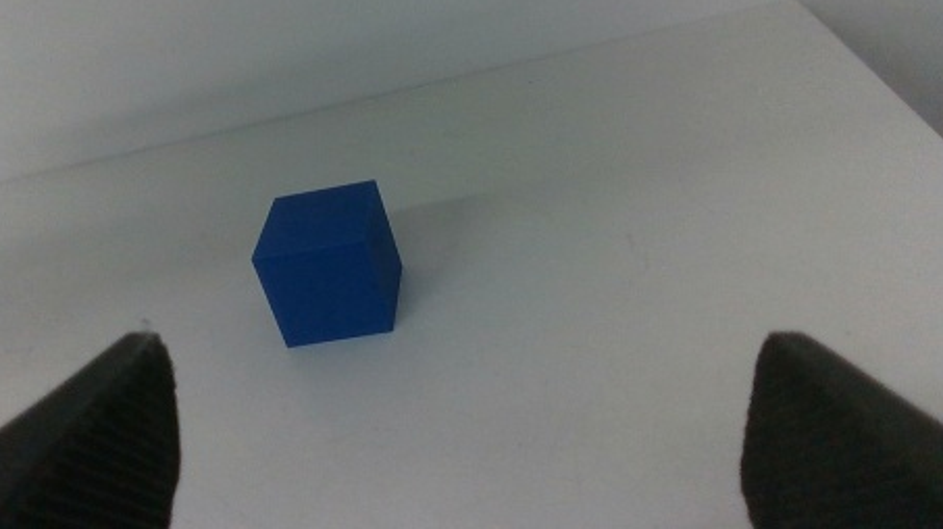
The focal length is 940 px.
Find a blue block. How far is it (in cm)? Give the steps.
Location: (325, 261)
Endpoints: (314, 193), (340, 338)
Size in the image = sqrt((340 - 314)^2 + (338 - 193)^2) = 147 px
Physical size ≈ 6.7 cm
Depth = focal length * physical size / size in the image = 940 * 6.7 / 147 = 42.8 cm
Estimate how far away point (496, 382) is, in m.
0.38
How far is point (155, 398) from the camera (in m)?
0.11
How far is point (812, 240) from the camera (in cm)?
41.1
